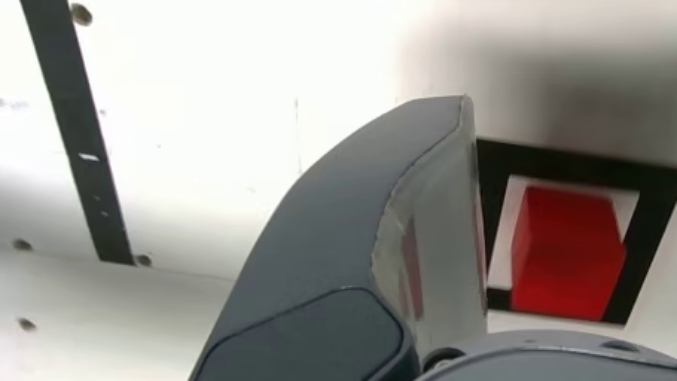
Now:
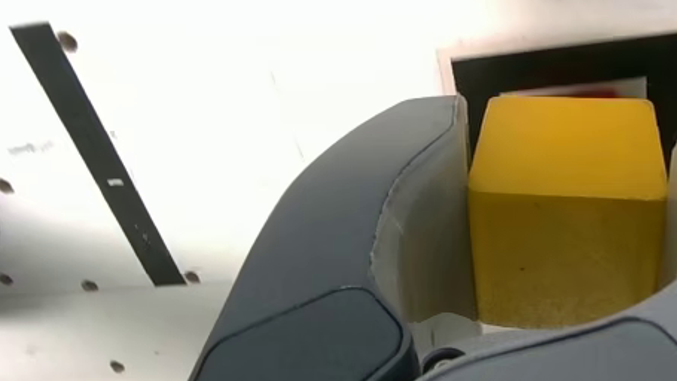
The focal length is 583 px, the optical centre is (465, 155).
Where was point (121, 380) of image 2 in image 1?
[28, 338]
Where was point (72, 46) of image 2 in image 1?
[85, 20]
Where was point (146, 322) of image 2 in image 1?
[78, 290]
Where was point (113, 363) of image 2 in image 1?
[23, 321]
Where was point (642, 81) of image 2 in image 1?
[635, 194]
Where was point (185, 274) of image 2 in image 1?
[136, 256]
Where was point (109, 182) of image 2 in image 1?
[81, 155]
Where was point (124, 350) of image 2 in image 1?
[44, 312]
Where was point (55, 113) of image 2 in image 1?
[42, 78]
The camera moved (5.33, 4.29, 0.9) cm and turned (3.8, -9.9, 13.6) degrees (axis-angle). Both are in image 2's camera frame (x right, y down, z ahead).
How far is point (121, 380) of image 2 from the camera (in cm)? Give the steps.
Same point in image 1: (28, 338)
Lens distortion: small
Corrected for the turn = (28, 338) rotated by (-3.8, 9.9, -13.6) degrees = (212, 441)
Shift in x = 212 - 121 = 91 px
Pixels from centre = 212 - 465 = -253 px
Depth = (focal length × move right - pixels from centre × move ahead) / shift = (583 × 5.33 - (-253) × 0.9) / 91 = (3107.39 - (-227.7)) / 91 = 3335.09 / 91 = 36.6 cm
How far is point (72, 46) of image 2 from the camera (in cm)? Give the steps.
Same point in image 1: (85, 20)
Lens distortion: small
Corrected for the turn = (85, 20) rotated by (-3.8, 9.9, -13.6) degrees = (203, 143)
Shift in x = 203 - 72 = 131 px
Pixels from centre = 203 - 465 = -262 px
Depth = (focal length × move right - pixels from centre × move ahead) / shift = (583 × 5.33 - (-262) × 0.9) / 131 = (3107.39 - (-235.8)) / 131 = 3343.19 / 131 = 25.5 cm
